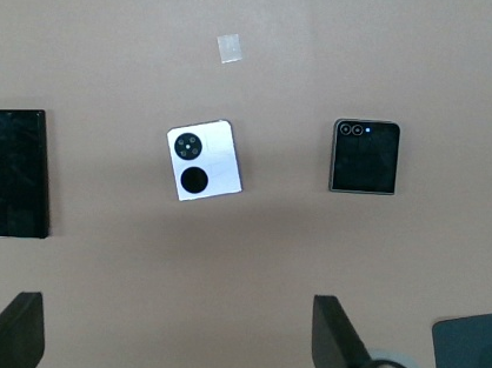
required lateral move for the phone at pixel x=14, y=132: left
camera depth of the phone at pixel x=14, y=132 (centimetres): 54.5
in-hand camera vertical offset from the gripper axis to the phone at pixel x=14, y=132 (centimetres): up 2.8
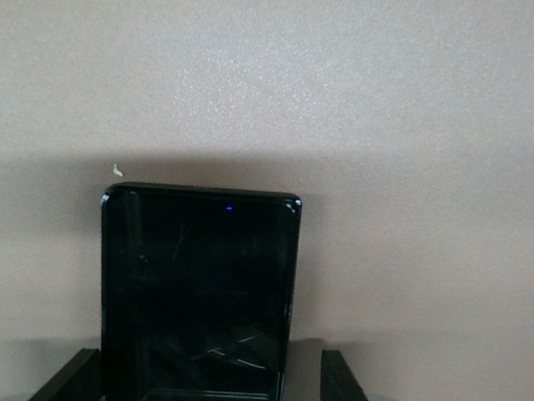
camera depth of the phone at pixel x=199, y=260 (centimetres): 13.1
in-hand camera vertical offset from the gripper axis to the phone (centimetres): up 4.9
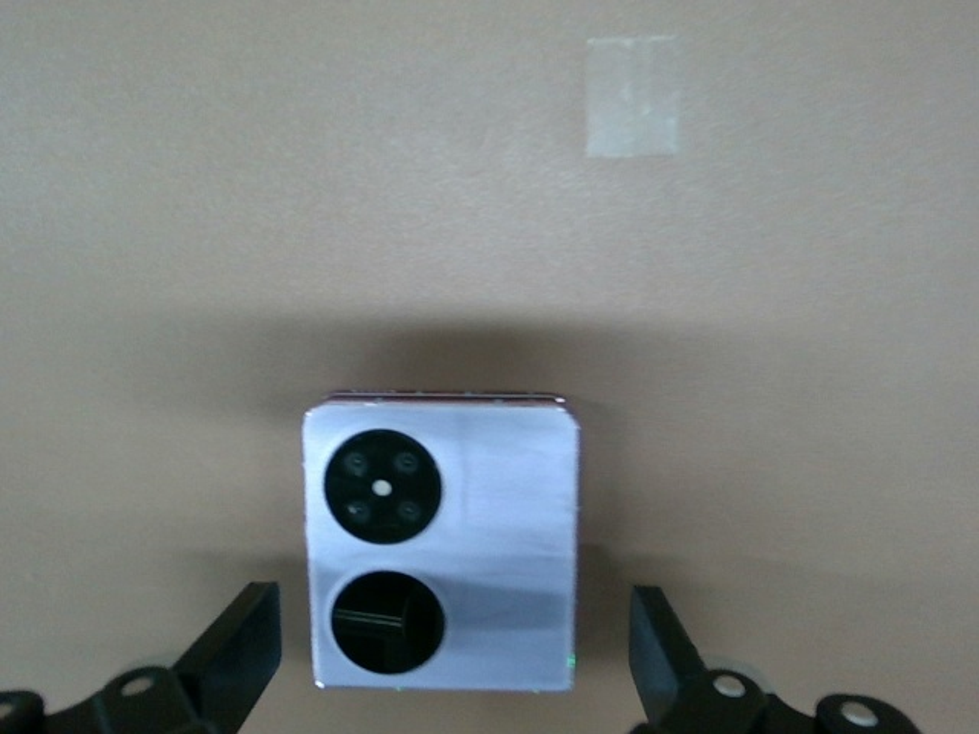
camera depth of the phone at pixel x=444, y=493 (centimetres): 15.6
in-hand camera vertical offset from the gripper axis to the phone (centimetres): up 3.2
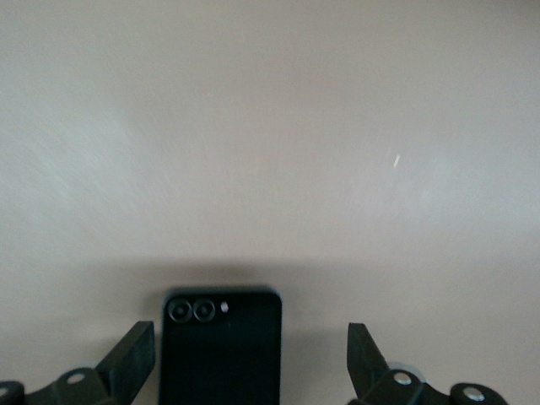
camera depth of the phone (centimetres): 17.9
in-hand camera vertical offset from the gripper axis to the phone (centimetres): down 0.7
